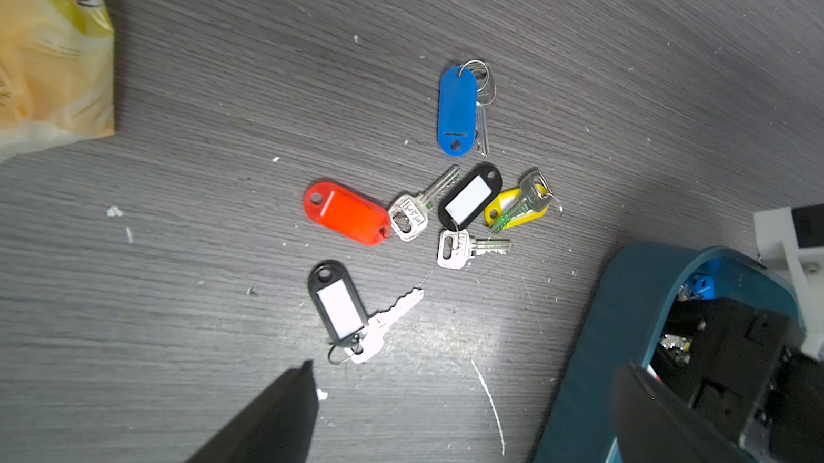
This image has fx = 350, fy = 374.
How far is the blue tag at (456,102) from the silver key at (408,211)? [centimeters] ~6.7 cm
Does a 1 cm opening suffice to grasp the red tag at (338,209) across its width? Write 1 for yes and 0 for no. 0
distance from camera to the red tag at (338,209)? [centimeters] ~19.3 cm
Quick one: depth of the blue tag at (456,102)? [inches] ~8.2 in
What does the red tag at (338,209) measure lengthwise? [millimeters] ~50 mm
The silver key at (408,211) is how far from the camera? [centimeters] ~21.0 cm
